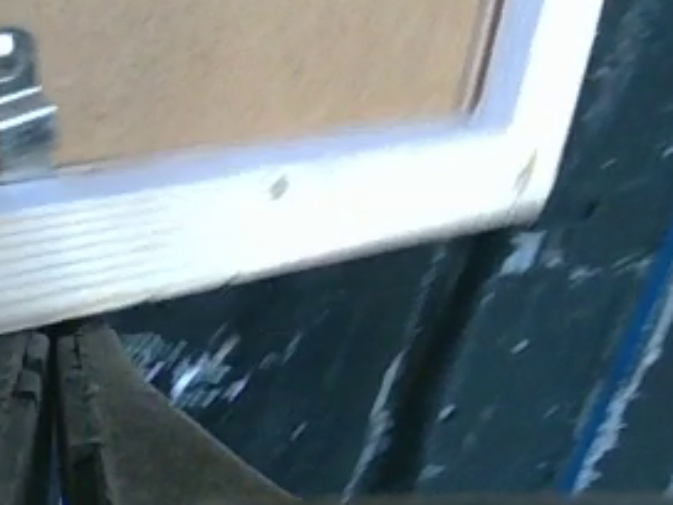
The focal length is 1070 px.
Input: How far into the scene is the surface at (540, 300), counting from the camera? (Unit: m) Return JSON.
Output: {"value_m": 0.253}
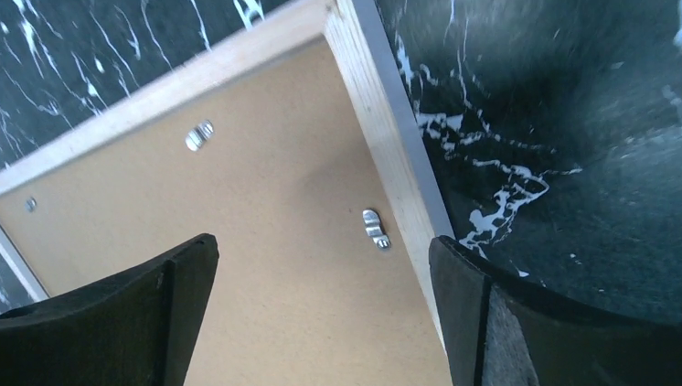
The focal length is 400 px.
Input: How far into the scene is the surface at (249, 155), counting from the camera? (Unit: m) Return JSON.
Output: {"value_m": 0.206}
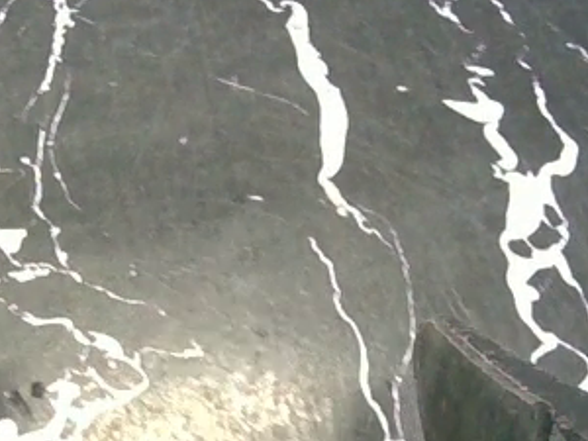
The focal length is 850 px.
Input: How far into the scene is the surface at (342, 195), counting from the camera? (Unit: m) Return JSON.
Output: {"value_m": 0.201}
